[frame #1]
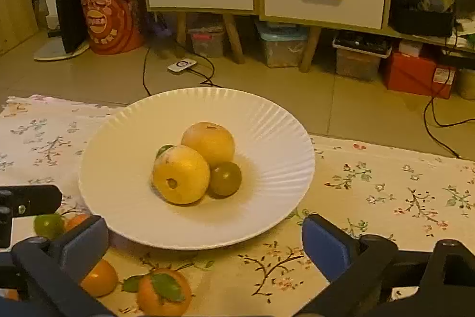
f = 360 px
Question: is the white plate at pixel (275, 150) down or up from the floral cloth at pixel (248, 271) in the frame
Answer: up

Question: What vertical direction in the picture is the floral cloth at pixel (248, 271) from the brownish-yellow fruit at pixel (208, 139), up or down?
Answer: down

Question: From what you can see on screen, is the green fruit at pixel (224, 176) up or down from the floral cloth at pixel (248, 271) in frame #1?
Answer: up

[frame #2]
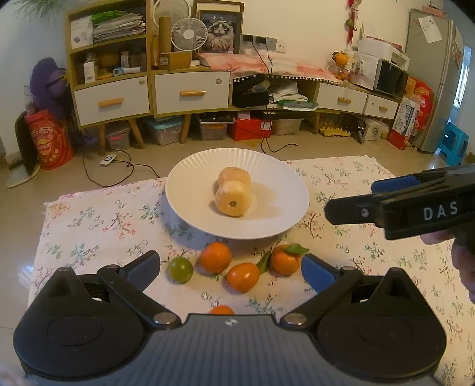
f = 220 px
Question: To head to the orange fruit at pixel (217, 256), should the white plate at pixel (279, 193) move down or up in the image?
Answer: down

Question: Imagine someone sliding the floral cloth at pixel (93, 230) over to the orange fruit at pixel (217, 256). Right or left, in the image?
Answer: right

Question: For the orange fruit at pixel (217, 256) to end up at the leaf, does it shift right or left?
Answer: right

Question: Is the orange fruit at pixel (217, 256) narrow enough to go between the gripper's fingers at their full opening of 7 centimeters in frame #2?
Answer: yes

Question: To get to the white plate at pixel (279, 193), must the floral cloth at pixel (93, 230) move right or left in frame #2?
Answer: right

